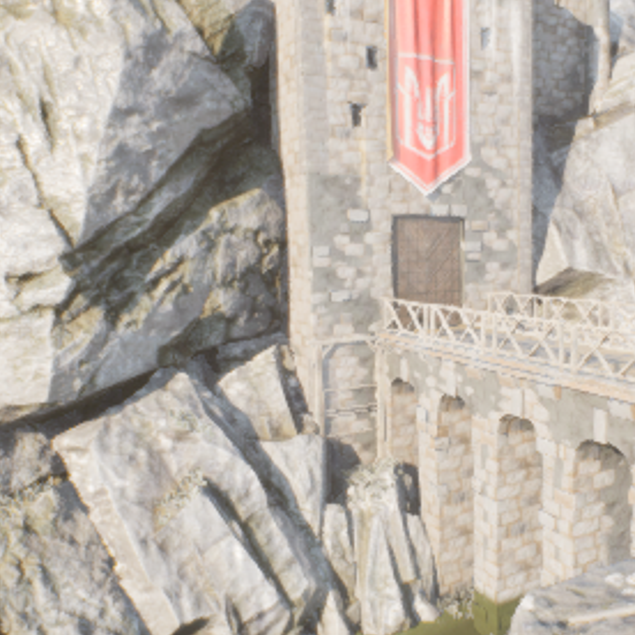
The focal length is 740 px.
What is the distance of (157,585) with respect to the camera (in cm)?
1978

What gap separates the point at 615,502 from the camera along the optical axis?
56.7 feet

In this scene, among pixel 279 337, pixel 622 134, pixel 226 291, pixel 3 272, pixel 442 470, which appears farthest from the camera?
pixel 622 134

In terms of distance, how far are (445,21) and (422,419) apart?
13.5 metres

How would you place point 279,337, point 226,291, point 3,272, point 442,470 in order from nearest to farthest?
point 3,272
point 442,470
point 226,291
point 279,337

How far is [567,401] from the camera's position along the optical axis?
16.7m

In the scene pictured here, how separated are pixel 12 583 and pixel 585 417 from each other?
14.4m

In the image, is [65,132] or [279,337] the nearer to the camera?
[65,132]

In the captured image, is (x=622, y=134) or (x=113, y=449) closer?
(x=113, y=449)

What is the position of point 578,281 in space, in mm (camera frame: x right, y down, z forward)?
(10366, -1391, 27968)

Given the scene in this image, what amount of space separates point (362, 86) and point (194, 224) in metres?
7.06

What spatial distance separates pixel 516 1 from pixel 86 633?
24.3 metres

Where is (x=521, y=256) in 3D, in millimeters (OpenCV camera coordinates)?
(7798, -2294, 27184)

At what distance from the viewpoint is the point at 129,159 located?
841 inches

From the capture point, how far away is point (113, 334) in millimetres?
21337

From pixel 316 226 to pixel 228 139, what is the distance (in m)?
4.05

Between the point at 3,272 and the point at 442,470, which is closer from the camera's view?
the point at 3,272

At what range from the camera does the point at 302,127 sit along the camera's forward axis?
23.7 metres

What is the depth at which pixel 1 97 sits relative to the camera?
68.9ft

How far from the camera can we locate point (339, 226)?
955 inches

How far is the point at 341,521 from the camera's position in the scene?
2294cm

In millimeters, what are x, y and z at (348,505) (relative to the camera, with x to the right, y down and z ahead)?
(1108, 6099, 23813)

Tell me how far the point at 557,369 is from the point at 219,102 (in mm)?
13447
